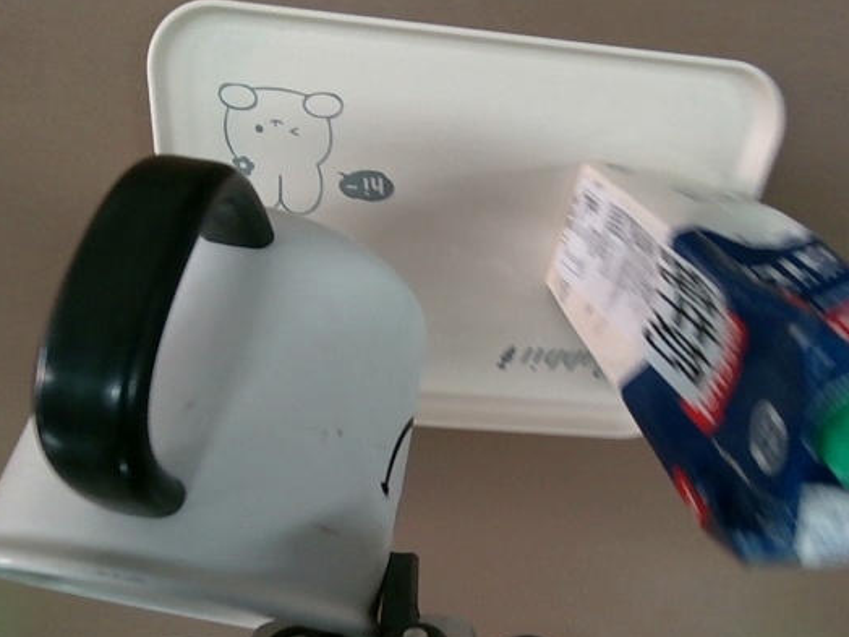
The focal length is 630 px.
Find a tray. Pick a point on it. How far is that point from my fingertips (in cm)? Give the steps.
Where the fingertips would meet: pixel (374, 591), depth ≈ 16.4 cm
Tray: pixel (435, 143), depth ≈ 32.5 cm
Forward = object depth - fingertip depth = 32.5 - 16.4 = 16.1 cm
Right of the fingertips ≈ 2.1 cm
Down from the fingertips ≈ -17.1 cm
Total distance = √(forward² + right² + down²) = √(16.1² + 2.1² + (-17.1)²) = 23.6 cm
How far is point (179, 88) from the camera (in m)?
0.307
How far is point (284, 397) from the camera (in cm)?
12.6
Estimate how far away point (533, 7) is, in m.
0.297
